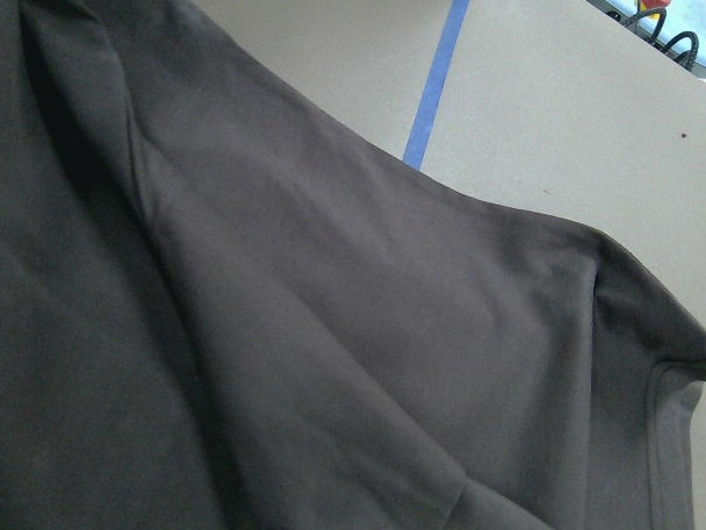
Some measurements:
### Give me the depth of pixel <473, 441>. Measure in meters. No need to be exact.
About 0.22 meters.

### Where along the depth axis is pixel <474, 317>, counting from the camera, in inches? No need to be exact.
Roughly 9 inches.

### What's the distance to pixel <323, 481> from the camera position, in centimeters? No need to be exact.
It's roughly 17 centimeters from the lens.

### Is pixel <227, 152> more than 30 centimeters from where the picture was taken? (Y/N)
N.

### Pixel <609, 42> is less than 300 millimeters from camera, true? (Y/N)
N.

